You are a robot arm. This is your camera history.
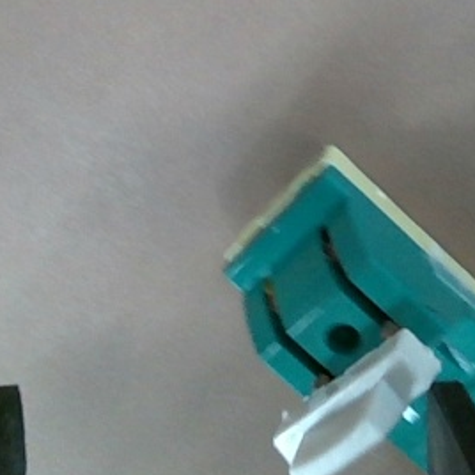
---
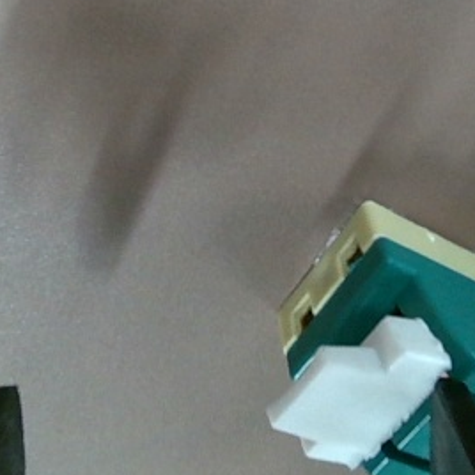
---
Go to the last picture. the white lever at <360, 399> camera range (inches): 5.7
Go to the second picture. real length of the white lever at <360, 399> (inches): 1.6
